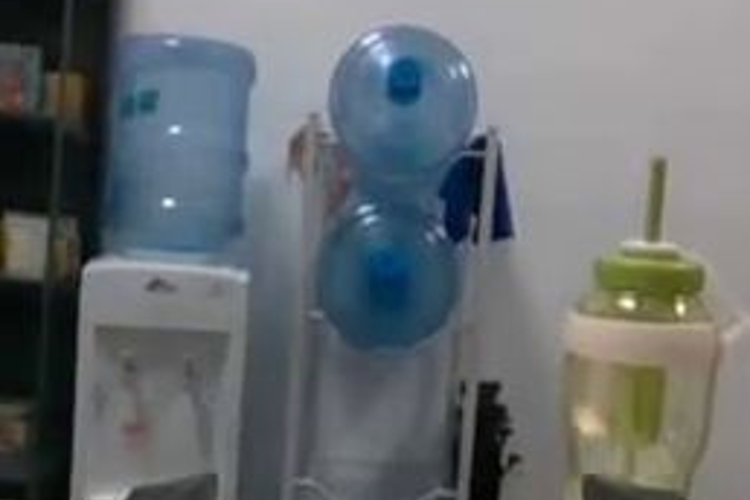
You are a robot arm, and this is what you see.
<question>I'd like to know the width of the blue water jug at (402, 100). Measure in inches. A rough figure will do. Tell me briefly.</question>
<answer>For the blue water jug at (402, 100), the width is 10 inches.</answer>
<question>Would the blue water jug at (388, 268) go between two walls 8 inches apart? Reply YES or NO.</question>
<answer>NO.</answer>
